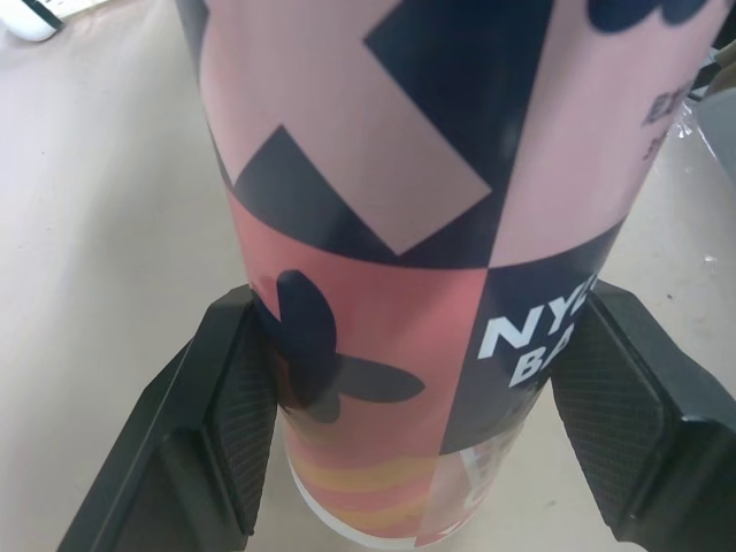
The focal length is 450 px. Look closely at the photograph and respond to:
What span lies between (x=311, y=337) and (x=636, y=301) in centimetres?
5.1

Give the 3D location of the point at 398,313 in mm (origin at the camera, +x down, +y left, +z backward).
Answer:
(5, -3, -55)

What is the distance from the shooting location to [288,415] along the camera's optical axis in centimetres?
8.3

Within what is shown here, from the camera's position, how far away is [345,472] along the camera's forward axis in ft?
0.262

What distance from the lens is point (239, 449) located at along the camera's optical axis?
0.211ft

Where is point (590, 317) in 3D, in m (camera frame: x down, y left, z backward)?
(0.007, -0.035, -0.070)

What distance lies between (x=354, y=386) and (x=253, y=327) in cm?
2.0

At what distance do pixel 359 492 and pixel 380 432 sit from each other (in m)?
0.023

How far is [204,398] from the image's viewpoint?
0.059 m

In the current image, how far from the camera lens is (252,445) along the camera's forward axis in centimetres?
6.9

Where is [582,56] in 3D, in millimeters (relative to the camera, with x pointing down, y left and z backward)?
(-20, -20, -41)

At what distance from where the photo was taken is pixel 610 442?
67mm

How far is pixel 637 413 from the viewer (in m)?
0.060

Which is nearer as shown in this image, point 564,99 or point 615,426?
point 564,99

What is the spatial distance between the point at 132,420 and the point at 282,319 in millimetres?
23

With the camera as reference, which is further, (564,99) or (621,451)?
(621,451)

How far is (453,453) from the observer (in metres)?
0.073

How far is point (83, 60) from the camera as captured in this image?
0.279 metres
